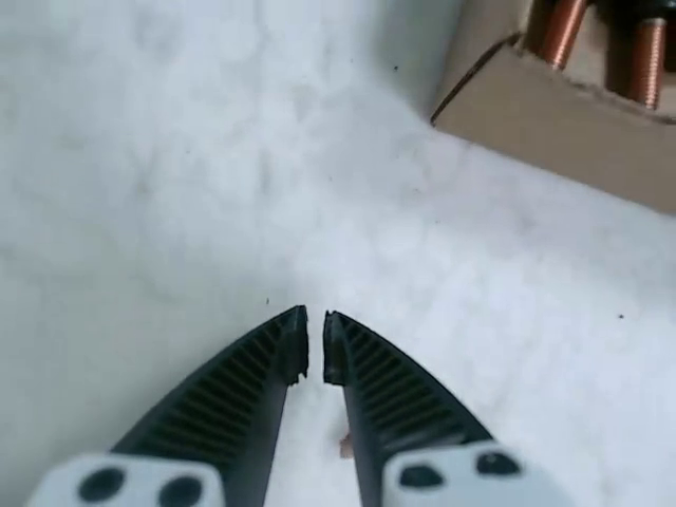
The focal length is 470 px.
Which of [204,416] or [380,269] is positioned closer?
[204,416]

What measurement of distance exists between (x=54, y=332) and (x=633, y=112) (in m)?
0.15

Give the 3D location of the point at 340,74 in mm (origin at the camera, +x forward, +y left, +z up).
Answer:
(147, 2, 55)

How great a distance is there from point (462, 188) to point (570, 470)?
0.09m

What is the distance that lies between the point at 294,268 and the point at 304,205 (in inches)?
0.75

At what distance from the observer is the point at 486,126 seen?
0.14 meters

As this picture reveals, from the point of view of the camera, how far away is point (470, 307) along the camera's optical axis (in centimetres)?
14.4

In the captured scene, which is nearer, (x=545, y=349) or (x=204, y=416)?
(x=204, y=416)

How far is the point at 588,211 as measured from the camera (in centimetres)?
15.2

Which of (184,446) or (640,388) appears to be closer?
(184,446)

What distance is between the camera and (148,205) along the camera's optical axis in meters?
0.13

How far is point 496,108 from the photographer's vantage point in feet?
0.41

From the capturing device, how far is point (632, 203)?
15.5cm

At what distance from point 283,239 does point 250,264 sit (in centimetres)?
1.2

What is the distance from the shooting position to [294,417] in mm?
133

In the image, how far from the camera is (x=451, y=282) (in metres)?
0.14

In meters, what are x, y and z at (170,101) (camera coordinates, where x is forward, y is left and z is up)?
(0.139, 0.051, 0.044)

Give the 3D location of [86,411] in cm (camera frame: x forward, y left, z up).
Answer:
(12.6, 6.9, -4.2)

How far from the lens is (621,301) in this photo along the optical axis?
0.15 m

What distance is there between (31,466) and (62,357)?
1.13 inches

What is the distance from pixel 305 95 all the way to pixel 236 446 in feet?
0.34
